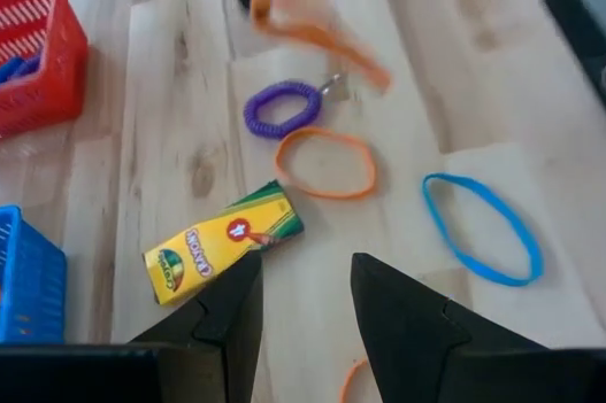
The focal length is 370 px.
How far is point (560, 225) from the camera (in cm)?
19.8
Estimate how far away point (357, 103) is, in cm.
25.5
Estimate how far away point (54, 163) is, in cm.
29.9
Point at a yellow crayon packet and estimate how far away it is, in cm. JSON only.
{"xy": [222, 242], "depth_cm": 22.5}
